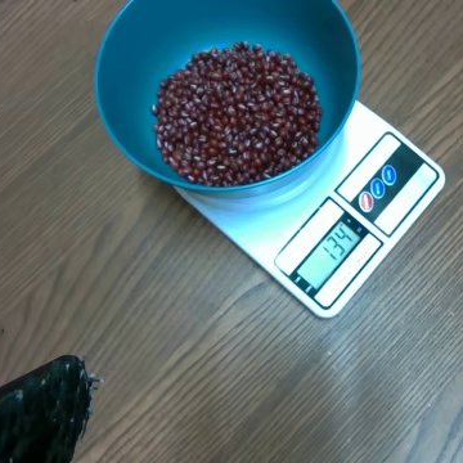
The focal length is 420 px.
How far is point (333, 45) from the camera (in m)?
0.287
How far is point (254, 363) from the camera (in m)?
0.312
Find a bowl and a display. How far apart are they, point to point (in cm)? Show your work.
Bowl: pixel (160, 31), depth ≈ 29.9 cm
Display: pixel (340, 242), depth ≈ 31.5 cm
Difference across the image ≈ 20.1 cm
Depth difference = 31.5 − 29.9 = 1.6 cm
Total distance = √(difference across the image² + depth difference²) = √(20.1² + 1.6²) = 20.2 cm
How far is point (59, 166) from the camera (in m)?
0.358
